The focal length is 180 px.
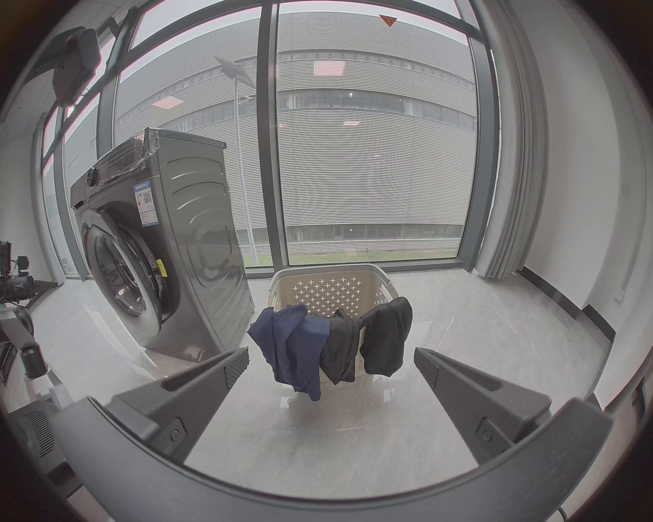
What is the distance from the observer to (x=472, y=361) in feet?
1.844

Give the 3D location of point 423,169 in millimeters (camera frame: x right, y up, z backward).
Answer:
(645, 612, -1015)

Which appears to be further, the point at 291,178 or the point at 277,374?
the point at 291,178

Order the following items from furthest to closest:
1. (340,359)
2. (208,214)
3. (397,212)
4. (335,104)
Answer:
(397,212) → (335,104) → (208,214) → (340,359)

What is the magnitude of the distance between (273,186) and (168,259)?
66.3cm

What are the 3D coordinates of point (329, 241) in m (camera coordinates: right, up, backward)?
(0.015, 0.132, -1.215)

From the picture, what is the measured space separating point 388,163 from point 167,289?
1245mm

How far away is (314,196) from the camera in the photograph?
1.072 meters

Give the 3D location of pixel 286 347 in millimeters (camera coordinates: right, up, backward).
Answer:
(-93, -199, -375)

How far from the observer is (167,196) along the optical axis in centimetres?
33.3

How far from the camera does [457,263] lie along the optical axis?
1269 millimetres

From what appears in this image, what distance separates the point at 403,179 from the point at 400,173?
1.92 inches

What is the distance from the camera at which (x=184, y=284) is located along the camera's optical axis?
407 mm

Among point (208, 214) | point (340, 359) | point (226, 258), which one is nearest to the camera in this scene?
point (340, 359)

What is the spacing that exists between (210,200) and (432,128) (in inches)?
52.13

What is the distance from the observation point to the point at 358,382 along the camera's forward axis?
561mm

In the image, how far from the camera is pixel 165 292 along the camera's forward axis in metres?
0.412

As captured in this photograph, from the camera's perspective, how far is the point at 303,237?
3.901ft

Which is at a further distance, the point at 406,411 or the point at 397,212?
the point at 397,212

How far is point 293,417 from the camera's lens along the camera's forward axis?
1.473ft

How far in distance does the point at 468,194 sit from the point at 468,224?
9.35 inches

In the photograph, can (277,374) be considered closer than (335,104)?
Yes

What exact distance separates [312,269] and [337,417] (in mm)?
508
